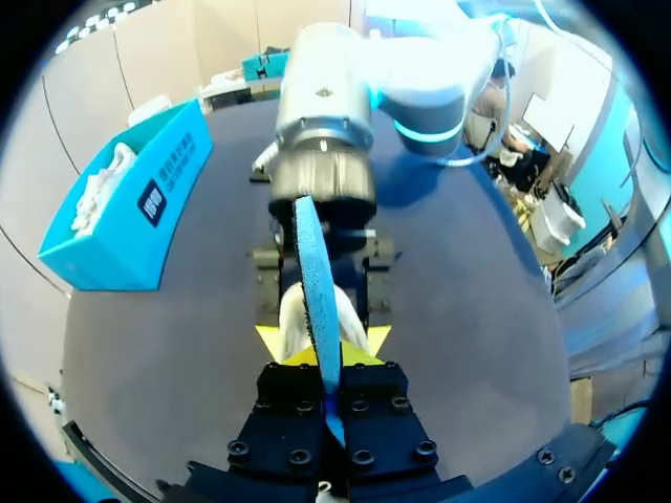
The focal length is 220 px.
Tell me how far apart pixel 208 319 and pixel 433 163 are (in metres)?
0.482

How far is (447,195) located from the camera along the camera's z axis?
352mm

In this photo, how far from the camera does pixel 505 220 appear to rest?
331 millimetres

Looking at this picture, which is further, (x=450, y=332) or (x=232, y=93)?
(x=232, y=93)

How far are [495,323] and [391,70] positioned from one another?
1.068 feet

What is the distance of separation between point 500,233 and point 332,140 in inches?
13.42

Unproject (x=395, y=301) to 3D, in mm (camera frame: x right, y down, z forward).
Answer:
(73, 52, 251)

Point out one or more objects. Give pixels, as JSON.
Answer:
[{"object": "blue insole", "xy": [316, 271]}]

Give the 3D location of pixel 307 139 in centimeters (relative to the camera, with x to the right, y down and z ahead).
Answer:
(-2.1, -9.4, 16.1)

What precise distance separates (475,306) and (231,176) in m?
0.452

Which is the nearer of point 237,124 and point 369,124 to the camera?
point 369,124

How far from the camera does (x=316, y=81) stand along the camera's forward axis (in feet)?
0.507

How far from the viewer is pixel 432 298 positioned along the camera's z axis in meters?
0.253

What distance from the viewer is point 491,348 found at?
0.215 meters

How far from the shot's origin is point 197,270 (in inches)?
10.33

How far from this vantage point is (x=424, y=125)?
0.661 ft

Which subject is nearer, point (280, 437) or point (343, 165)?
point (280, 437)

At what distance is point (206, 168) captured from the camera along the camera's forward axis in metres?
0.383
